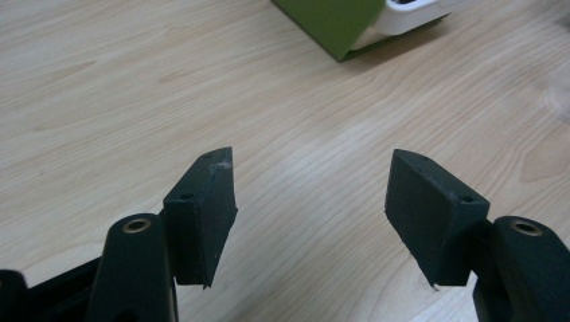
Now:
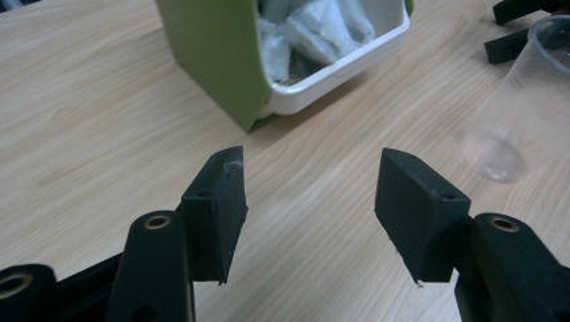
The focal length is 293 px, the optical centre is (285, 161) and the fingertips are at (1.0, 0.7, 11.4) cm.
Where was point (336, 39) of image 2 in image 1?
out of view
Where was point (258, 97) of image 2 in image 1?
[367, 15]
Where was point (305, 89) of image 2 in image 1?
[414, 9]
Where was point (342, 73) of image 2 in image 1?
[445, 4]
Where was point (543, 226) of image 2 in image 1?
out of view
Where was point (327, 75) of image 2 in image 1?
[432, 2]
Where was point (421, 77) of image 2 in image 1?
[503, 34]
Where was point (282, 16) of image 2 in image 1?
out of view
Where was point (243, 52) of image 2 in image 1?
out of view
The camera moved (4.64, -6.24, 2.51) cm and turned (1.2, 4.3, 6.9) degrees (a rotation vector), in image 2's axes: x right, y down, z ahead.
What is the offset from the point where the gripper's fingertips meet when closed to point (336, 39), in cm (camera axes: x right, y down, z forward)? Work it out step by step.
In image 1: out of view, so can't triangulate
Depth by eye ~ 21.7 cm
Right of the camera = (x - centre x) * depth / focal length = (336 - 285) * 21.7 / 293 = 3.8 cm
Down from the camera = (y - centre y) * depth / focal length = (39 - 161) * 21.7 / 293 = -9.0 cm
Offset = (right, down, depth) - fingertips = (3.8, -9.0, 21.7) - (1.0, 0.7, 11.4) = (2.8, -9.7, 10.3) cm
Is that point where the fingertips would close? no
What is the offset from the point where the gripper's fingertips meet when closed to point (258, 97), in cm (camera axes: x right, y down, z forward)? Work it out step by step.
In image 1: (367, 15)
Lens distortion: small
With the camera's turn undone = (367, 15) rotated by (-1.2, -4.3, -6.9) degrees = (326, 18)
Parallax in y = 18 - 97 = -79 px
Pixels from centre = 18 - 161 = -143 px
Depth = (focal length * move down - pixels from centre * move ahead) / parallax = (293 * (-6.24) - (-143) * 2.51) / (-79) = (-1828.32 - (-358.93)) / (-79) = -1469.39 / (-79) = 18.6 cm
Right of the camera = (x - centre x) * depth / focal length = (258 - 285) * 18.6 / 293 = -1.7 cm
Down from the camera = (y - centre y) * depth / focal length = (97 - 161) * 18.6 / 293 = -4.1 cm
Offset = (right, down, depth) - fingertips = (-1.7, -4.1, 18.6) - (1.0, 0.7, 11.4) = (-2.7, -4.8, 7.2) cm
Is that point where the fingertips would close? no
